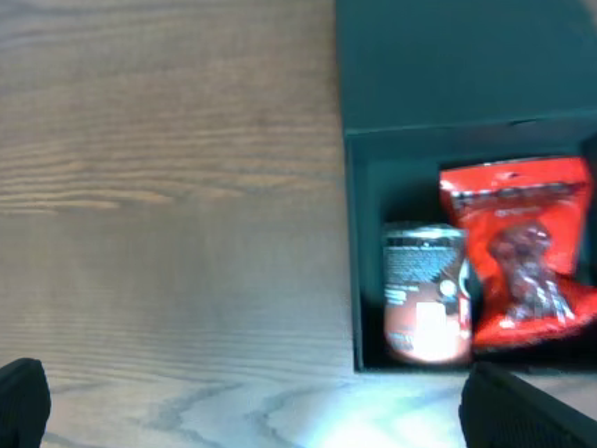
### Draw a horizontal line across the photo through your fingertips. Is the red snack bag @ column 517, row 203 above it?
yes

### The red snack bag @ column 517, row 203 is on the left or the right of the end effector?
right

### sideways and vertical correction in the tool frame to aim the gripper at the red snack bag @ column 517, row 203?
21.5 centimetres right and 7.1 centimetres down

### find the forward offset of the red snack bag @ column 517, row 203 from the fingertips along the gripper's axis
26.2 centimetres

